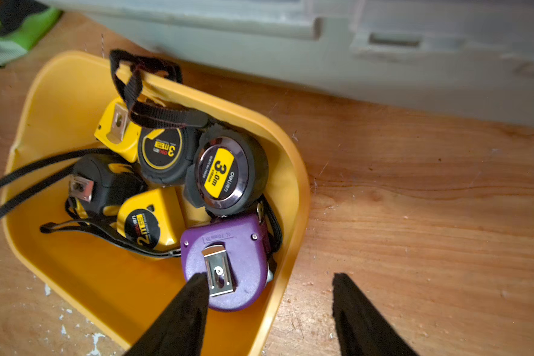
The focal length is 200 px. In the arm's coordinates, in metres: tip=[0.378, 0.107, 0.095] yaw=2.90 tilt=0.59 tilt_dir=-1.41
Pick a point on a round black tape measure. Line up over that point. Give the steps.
Round black tape measure: pixel (226, 176)
Where the gripper would land: (283, 271)
Gap right in the picture ~ -0.047 m
Gap up in the picture ~ 0.049 m
Picture right, in the arm's axes = (cos(yaw), sin(yaw)) = (cos(2.90), sin(2.90)) = (-0.971, 0.239)
Picture up, in the arm's axes = (-sin(yaw), cos(yaw)) = (-0.239, -0.971)
Move = gap right * picture right + gap up * picture up = -0.047 * (-0.971, 0.239) + 0.049 * (-0.239, -0.971) = (0.034, -0.059) m
Goal = tip + move = (0.378, 0.107) + (0.034, -0.059) = (0.412, 0.048) m
Length of the move = sqrt(0.034**2 + (-0.059)**2) = 0.068 m
Already lined up (within 0.02 m)? 0.068 >= 0.02, so no
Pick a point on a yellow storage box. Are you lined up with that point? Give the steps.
Yellow storage box: pixel (120, 288)
Where the gripper would land: (283, 271)
Gap right in the picture ~ -0.140 m
Gap up in the picture ~ -0.035 m
Picture right, in the arm's axes = (cos(yaw), sin(yaw)) = (cos(2.90), sin(2.90)) = (-0.971, 0.239)
Picture up, in the arm's axes = (-sin(yaw), cos(yaw)) = (-0.239, -0.971)
Move = gap right * picture right + gap up * picture up = -0.140 * (-0.971, 0.239) + (-0.035) * (-0.239, -0.971) = (0.144, 0.001) m
Goal = tip + move = (0.378, 0.107) + (0.144, 0.001) = (0.522, 0.108) m
Length of the move = sqrt(0.144**2 + 0.001**2) = 0.144 m
Lined up (within 0.02 m)? 0.144 >= 0.02, so no
